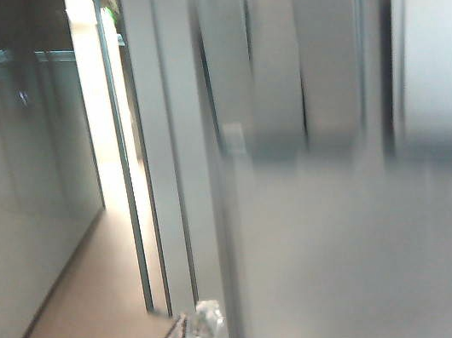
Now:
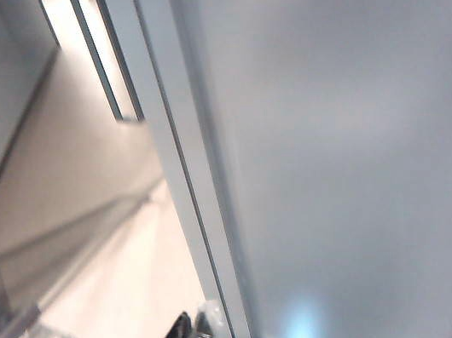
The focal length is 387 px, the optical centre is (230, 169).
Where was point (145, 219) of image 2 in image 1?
out of view
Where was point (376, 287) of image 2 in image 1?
out of view
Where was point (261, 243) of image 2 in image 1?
out of view
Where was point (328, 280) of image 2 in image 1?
out of view
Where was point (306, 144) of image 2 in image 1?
out of view
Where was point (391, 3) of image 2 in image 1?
out of view
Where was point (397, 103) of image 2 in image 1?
out of view
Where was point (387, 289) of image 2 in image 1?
out of view
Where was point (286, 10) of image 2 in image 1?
out of view
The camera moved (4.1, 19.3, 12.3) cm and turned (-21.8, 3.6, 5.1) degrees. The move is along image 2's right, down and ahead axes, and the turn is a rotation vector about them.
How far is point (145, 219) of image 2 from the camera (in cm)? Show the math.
In image 1: out of view, so can't triangulate
Depth ≈ 169.4 cm
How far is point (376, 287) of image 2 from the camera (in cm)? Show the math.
In image 1: out of view, so can't triangulate
Depth ≈ 33.2 cm
